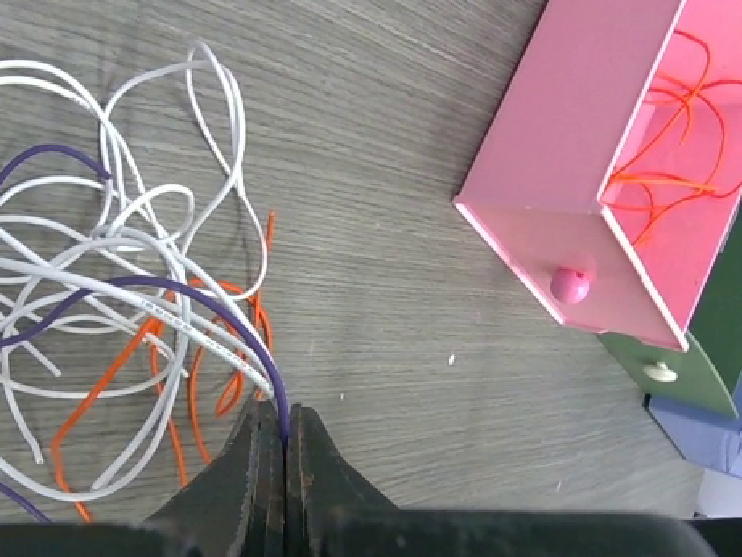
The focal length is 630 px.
Query: Would the pink box at (625, 21) get closer to the centre if the camera's view shifted left?
Result: no
Query: Because of the green drawer at (700, 375), which side of the frame is the safe lane, right or left?
Result: left
